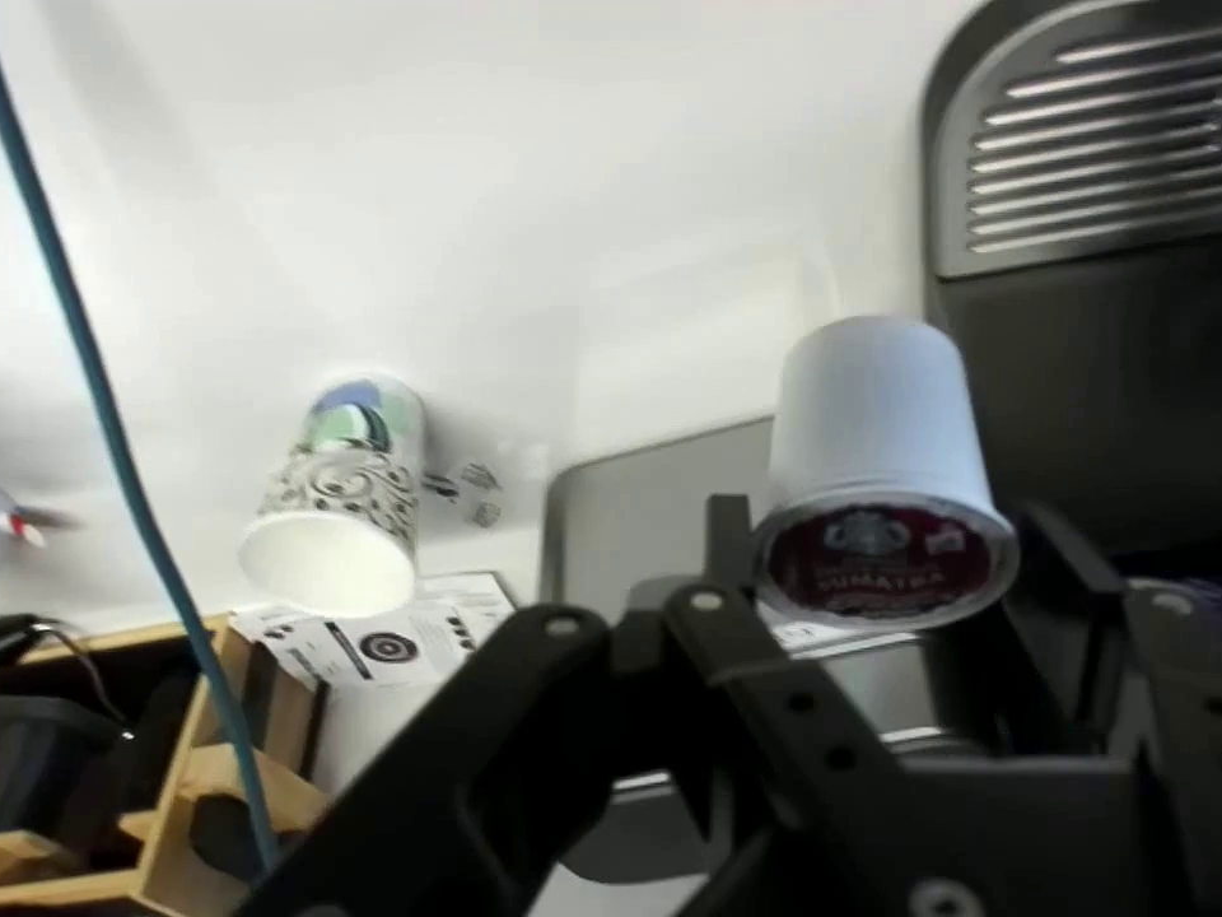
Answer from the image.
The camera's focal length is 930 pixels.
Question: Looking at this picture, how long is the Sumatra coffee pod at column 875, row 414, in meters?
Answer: 0.062 m

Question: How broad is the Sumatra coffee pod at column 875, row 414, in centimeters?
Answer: 3.8 cm

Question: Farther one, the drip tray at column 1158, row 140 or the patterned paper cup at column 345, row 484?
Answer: the patterned paper cup

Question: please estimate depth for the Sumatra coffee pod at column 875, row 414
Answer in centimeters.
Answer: 16.7 cm

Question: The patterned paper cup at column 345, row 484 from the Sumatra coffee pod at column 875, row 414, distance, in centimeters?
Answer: 37.0 cm

